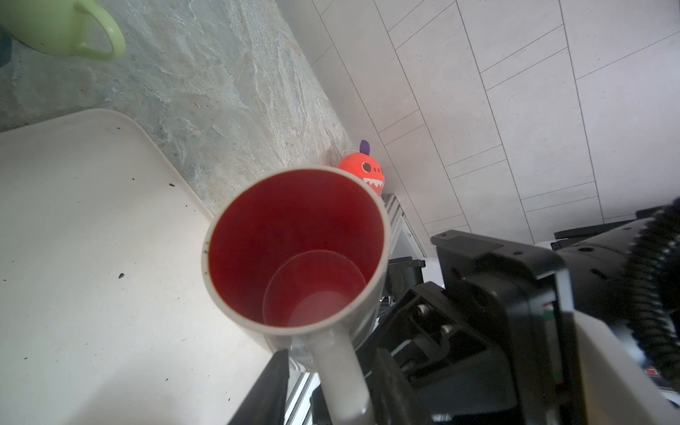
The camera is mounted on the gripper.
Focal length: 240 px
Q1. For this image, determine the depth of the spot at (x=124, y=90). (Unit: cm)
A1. Around 29.7 cm

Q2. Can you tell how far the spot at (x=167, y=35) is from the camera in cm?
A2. Around 34.9 cm

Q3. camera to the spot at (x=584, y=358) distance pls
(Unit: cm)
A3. Around 8.3 cm

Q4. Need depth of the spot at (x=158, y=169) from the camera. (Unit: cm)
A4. Around 30.2 cm

